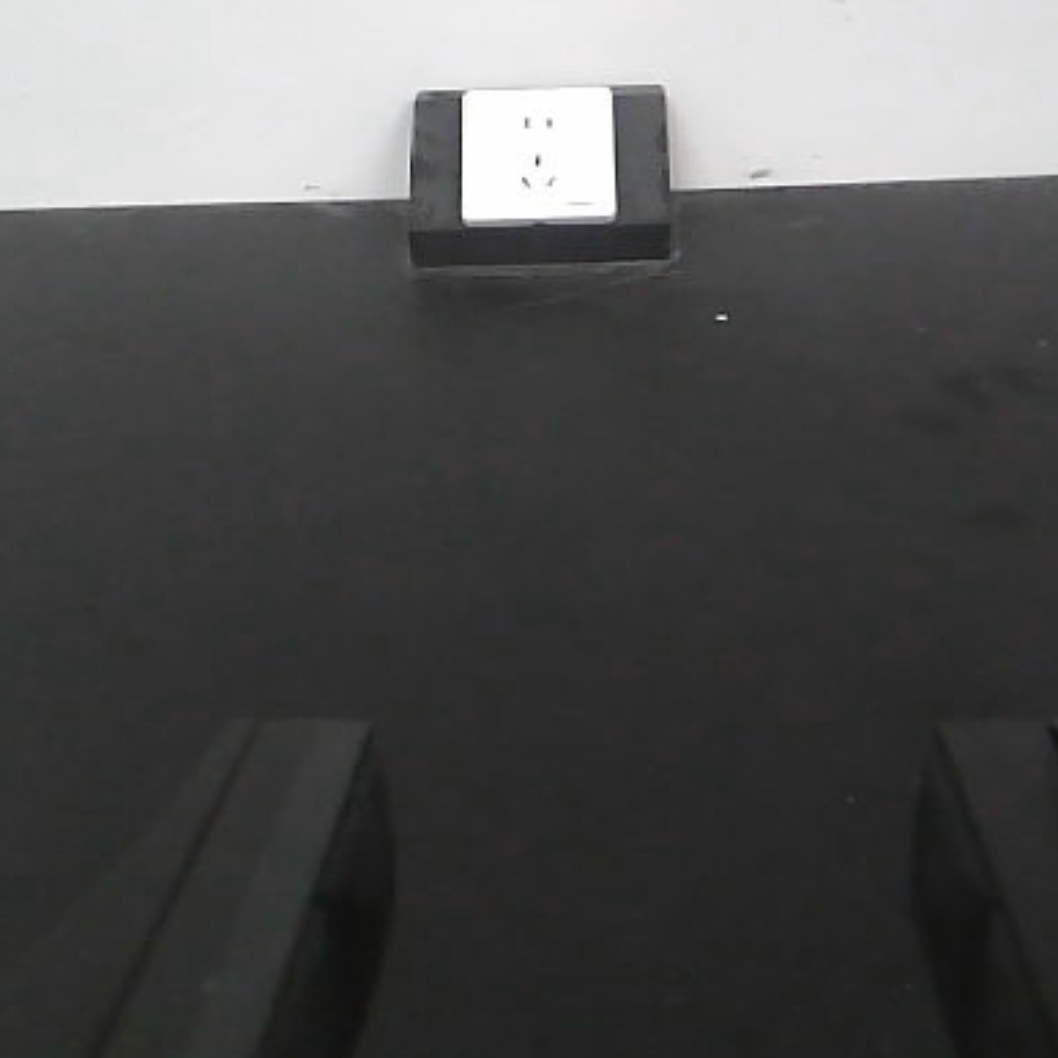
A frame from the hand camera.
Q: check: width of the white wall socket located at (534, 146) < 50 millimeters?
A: no
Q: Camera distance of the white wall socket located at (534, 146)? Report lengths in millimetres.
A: 755 millimeters
